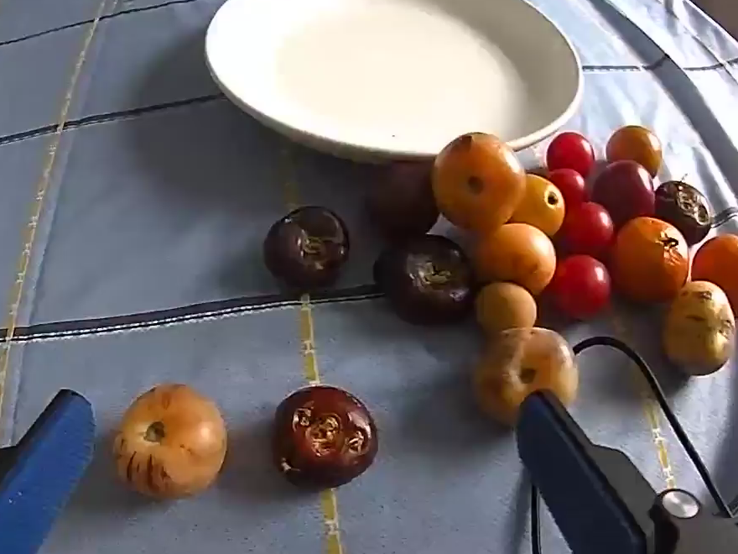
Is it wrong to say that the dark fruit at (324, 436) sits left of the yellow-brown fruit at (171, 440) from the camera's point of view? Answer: Yes.
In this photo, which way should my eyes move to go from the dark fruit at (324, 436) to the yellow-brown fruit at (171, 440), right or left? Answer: Left.
